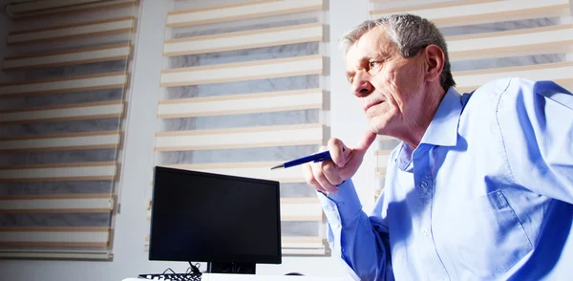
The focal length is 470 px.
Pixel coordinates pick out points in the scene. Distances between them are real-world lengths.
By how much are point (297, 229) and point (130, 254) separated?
867mm

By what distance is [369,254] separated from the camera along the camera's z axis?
1.02 m

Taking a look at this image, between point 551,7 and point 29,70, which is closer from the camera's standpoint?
point 551,7

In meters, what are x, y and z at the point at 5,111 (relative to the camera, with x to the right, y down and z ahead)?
(-1.69, -0.18, 2.86)

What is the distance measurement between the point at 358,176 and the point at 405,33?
1.25 meters

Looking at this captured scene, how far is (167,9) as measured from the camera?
109 inches

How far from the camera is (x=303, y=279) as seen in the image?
0.78 metres

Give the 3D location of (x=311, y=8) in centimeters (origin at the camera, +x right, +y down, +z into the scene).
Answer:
(13, -70, 250)

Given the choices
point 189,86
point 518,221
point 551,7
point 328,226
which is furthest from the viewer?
point 189,86

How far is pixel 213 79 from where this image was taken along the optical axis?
8.36 feet

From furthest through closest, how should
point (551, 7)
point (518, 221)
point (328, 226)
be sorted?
point (551, 7), point (328, 226), point (518, 221)

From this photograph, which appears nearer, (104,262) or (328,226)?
(328,226)

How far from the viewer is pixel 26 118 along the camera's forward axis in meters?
2.80

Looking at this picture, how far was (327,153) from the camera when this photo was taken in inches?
37.2

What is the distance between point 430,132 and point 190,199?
96 cm

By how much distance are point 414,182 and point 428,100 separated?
198mm

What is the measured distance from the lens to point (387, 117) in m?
1.01

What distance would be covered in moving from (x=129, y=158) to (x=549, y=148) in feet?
7.33

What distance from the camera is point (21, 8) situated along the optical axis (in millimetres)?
3006

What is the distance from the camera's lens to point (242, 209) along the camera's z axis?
1.73 m

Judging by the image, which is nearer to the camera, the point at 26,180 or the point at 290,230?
the point at 290,230

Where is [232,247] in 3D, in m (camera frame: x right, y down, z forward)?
(-0.19, 0.37, 1.67)

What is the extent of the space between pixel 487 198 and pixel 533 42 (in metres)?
1.63
